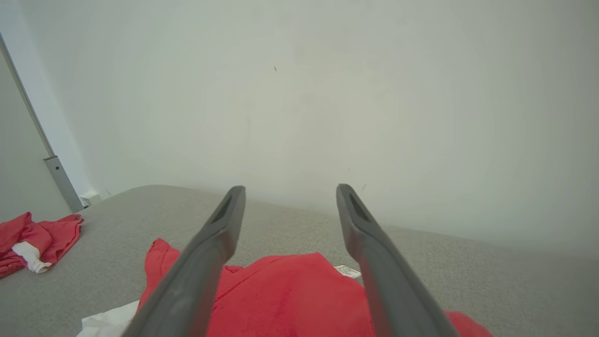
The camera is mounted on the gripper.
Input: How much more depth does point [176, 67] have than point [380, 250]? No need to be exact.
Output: approximately 506 mm
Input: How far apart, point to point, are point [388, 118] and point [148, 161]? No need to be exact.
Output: approximately 743 mm
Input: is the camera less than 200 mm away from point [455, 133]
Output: nope
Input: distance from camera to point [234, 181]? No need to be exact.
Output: approximately 651 mm
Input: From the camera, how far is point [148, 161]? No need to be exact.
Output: approximately 756 mm
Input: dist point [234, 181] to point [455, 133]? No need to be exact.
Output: approximately 530 mm
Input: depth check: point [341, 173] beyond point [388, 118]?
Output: yep
